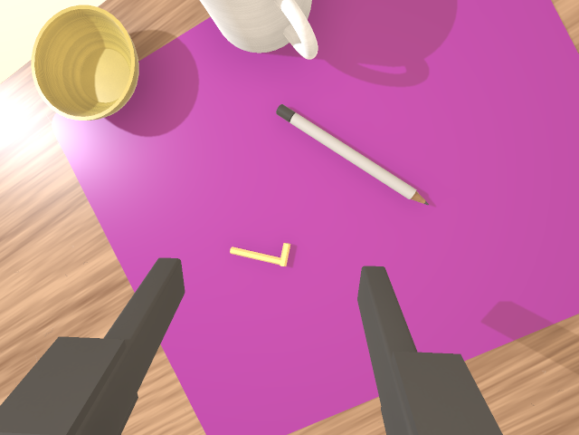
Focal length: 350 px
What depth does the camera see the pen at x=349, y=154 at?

279 mm.

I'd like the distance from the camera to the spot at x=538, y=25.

266 mm.

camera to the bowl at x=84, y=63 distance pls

309 mm.

